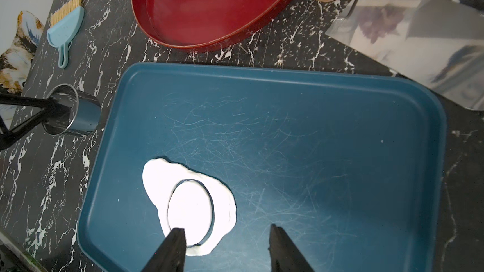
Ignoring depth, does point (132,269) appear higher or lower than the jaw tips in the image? Lower
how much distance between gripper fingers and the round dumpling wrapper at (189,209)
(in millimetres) 133mm
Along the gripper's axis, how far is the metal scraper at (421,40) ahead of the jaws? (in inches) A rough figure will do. 5in
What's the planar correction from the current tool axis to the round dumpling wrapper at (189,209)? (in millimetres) 45mm to the left, then 85mm down
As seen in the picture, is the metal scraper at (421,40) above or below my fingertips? Above
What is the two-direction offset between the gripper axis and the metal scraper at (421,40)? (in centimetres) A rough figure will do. 17cm to the right, then 8cm up
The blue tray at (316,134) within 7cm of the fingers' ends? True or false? False
